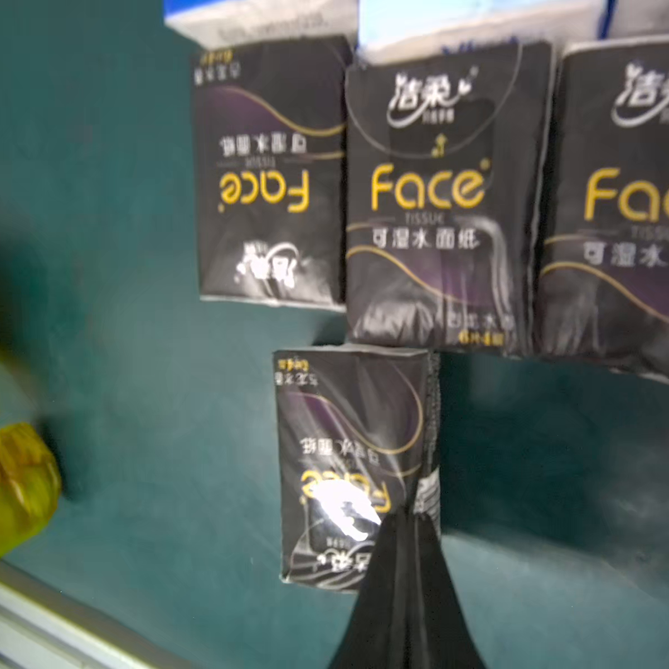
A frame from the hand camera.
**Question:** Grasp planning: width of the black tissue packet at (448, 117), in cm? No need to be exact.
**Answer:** Around 4 cm, I'd say.

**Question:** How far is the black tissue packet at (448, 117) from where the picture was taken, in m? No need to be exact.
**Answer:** The camera is 0.08 m from the black tissue packet at (448, 117).

